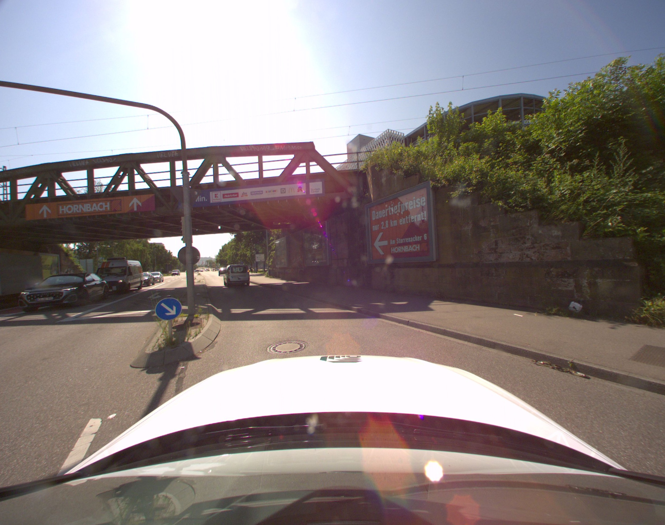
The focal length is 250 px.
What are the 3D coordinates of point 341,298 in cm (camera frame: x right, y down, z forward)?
(19, 160, 1073)

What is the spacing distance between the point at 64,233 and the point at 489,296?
28.6 meters

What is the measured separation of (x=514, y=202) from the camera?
6.82m

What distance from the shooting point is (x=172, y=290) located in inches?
834

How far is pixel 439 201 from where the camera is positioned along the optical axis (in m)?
8.85

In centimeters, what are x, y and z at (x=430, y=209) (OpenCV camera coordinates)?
(329, -180, 877)

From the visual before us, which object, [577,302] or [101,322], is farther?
[101,322]

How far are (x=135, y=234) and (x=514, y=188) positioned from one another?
27885 mm

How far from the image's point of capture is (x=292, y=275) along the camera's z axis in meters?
23.0

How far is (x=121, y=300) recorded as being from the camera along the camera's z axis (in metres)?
16.0

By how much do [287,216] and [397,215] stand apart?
11.0 m

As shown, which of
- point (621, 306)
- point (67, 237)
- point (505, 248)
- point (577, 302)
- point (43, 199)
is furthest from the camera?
point (67, 237)

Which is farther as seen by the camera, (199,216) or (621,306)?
(199,216)

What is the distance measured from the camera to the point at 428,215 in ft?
29.1

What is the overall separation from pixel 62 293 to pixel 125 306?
2514mm

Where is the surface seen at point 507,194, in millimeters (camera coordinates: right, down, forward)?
(4958, -1909, 7240)

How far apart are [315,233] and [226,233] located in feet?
39.6

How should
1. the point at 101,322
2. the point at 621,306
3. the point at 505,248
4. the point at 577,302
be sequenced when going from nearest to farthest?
1. the point at 621,306
2. the point at 577,302
3. the point at 505,248
4. the point at 101,322

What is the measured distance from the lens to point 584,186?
6026 mm

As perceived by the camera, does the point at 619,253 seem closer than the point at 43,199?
Yes

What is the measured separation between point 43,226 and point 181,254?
1755 centimetres

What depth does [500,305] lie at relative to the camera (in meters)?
7.09

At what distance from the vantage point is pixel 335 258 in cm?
1577
